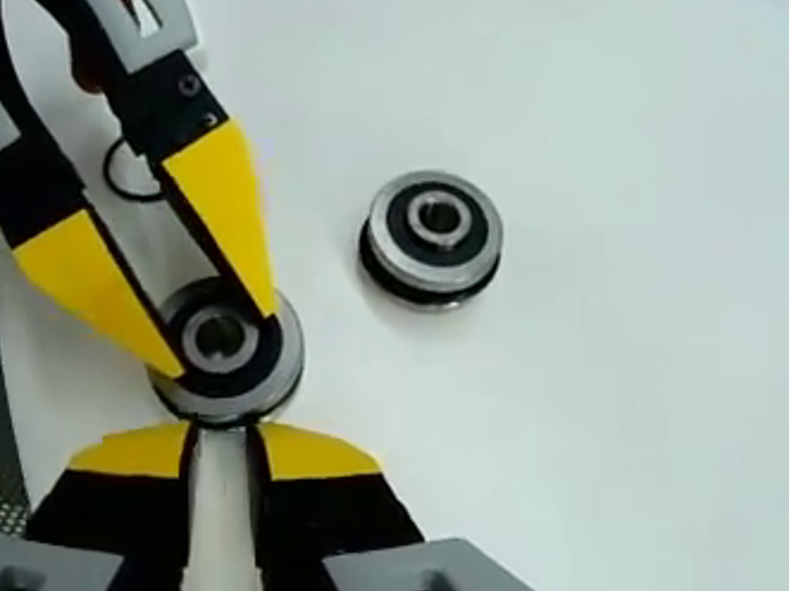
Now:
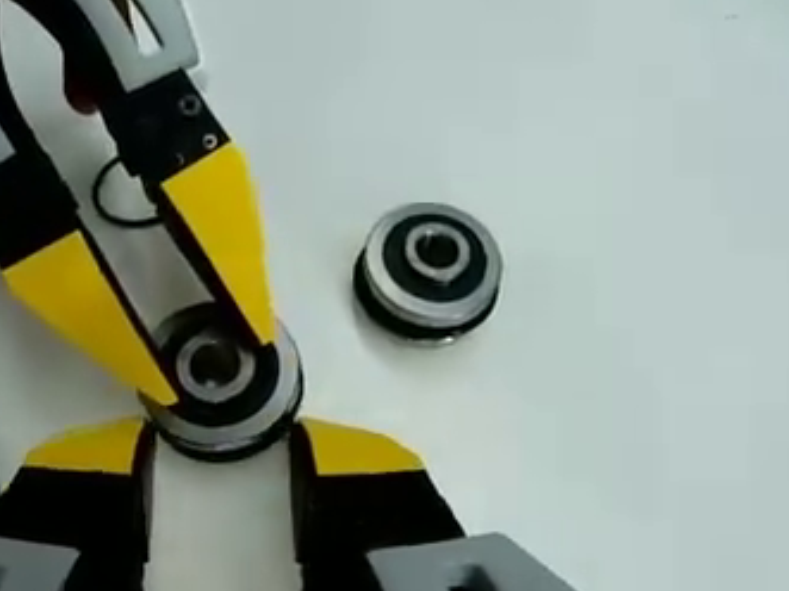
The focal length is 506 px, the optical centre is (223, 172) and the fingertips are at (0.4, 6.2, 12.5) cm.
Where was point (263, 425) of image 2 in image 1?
[267, 395]
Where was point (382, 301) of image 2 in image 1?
[387, 267]
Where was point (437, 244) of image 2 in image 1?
[439, 211]
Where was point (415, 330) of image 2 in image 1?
[421, 294]
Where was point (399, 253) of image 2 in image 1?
[402, 220]
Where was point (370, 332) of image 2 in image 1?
[376, 297]
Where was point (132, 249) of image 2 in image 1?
[140, 223]
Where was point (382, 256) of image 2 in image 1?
[386, 223]
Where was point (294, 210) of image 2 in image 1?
[298, 181]
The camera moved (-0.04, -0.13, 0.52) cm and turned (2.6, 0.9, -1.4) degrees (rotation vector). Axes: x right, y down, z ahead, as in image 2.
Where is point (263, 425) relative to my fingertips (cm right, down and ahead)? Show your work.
In image 1: (267, 395)
Lens distortion: too large to triangulate
Estimated depth: about 11.4 cm
Right of the camera: about 1.0 cm
Down from the camera: about 6.3 cm
From the fingertips = (right, down, depth) - fingertips = (1.0, 6.3, 11.4) - (0.4, 6.2, 12.5) = (0.6, 0.1, -1.1) cm
If I closed now, would that point be between the fingertips? yes
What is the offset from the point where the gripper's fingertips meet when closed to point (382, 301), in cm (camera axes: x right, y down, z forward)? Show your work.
In image 1: (387, 267)
Lens distortion: small
With the camera's turn undone = (387, 267) rotated by (-2.6, -0.9, 1.4) degrees = (377, 294)
Shift in y = 294 - 301 = -7 px, too small to triangulate
Estimated depth: about 13.4 cm
Right of the camera: about 4.5 cm
Down from the camera: about 3.6 cm
From the fingertips = (right, down, depth) - fingertips = (4.5, 3.6, 13.4) - (0.4, 6.2, 12.5) = (4.1, -2.6, 0.9) cm
If I closed now, would that point be between the fingertips? no
